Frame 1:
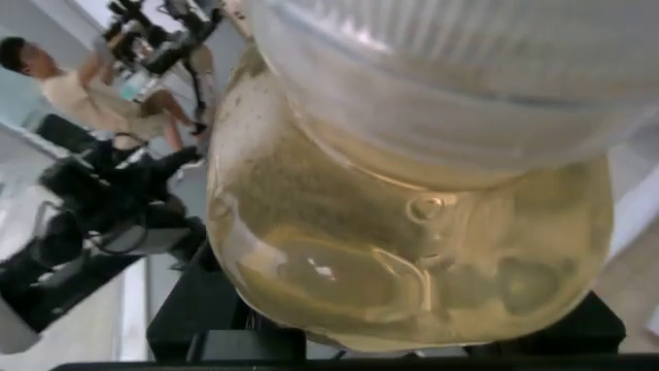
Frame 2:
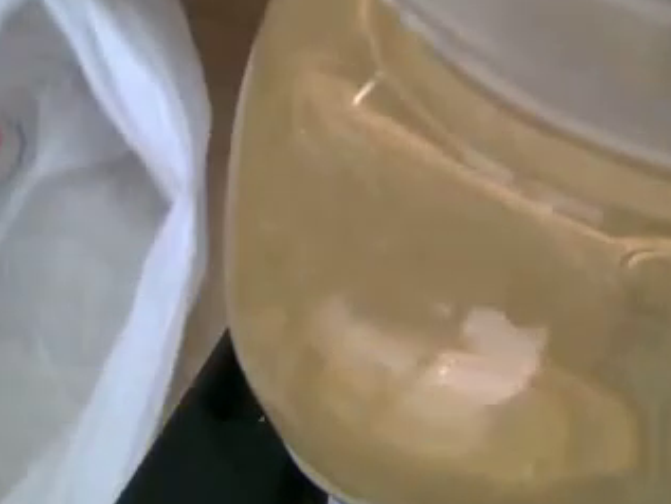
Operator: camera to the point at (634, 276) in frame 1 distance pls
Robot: 37 centimeters.
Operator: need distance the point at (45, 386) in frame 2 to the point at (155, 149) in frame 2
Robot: 13 centimeters.
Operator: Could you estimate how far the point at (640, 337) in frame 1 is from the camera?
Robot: 34 centimeters.
